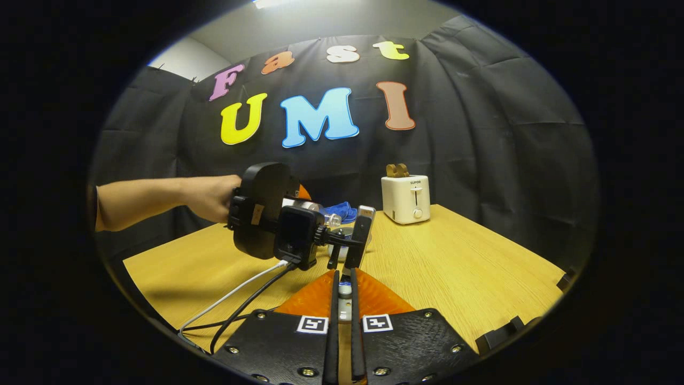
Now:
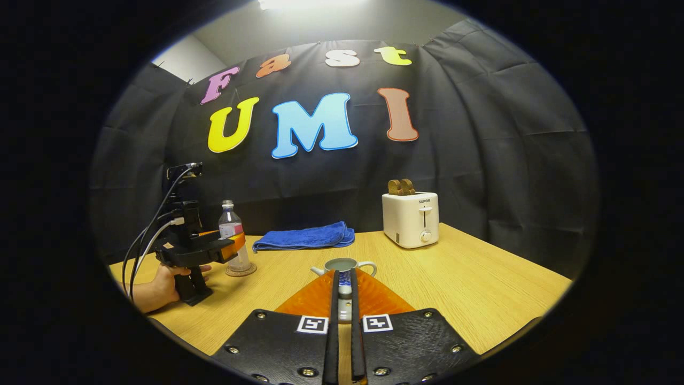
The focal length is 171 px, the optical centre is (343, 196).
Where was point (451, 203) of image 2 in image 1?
[445, 186]
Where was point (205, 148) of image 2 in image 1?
[218, 141]
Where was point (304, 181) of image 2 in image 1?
[312, 167]
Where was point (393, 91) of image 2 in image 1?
[391, 85]
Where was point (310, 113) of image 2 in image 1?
[315, 106]
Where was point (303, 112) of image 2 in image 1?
[308, 106]
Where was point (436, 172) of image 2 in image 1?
[432, 158]
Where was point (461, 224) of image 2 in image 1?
[455, 206]
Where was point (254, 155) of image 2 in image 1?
[265, 145]
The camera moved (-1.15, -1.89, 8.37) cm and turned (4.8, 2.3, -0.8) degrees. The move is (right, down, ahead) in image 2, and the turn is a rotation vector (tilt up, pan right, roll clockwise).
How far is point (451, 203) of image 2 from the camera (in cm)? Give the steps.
Same point in image 1: (445, 186)
Lens distortion: too large to triangulate
Depth ≈ 60.5 cm
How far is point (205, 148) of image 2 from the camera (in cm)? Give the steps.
Same point in image 1: (218, 141)
Lens distortion: too large to triangulate
Depth ≈ 61.2 cm
